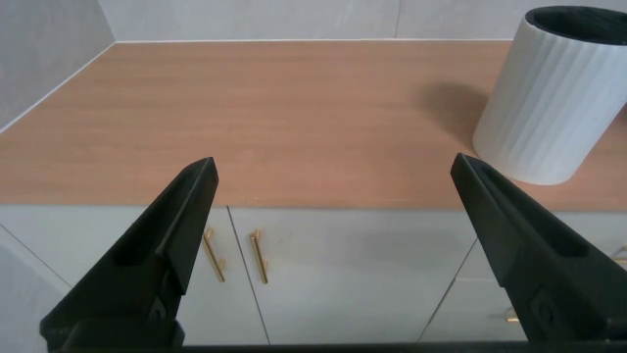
Which is further into the scene, the spot at pixel [272, 44] or the spot at pixel [480, 151]?
A) the spot at pixel [272, 44] B) the spot at pixel [480, 151]
=> A
How far are the spot at pixel [37, 127] and the spot at pixel [168, 144] from each other?
A) 0.280 m B) 1.264 m C) 0.595 m
=> A
Tell me how far into the scene the spot at pixel [593, 67] sits, measured from the camera.
A) 0.741 m B) 0.157 m C) 0.341 m
=> C
Is it the case that the spot at pixel [168, 144] lies farther from the camera than the spot at pixel [386, 333]?
A) Yes B) No
=> B
Not the pixel distance, the real one: how far is the spot at pixel [440, 114] from the spot at pixel [480, 151]?
A) 0.078 m B) 0.047 m C) 0.209 m D) 0.127 m
=> D
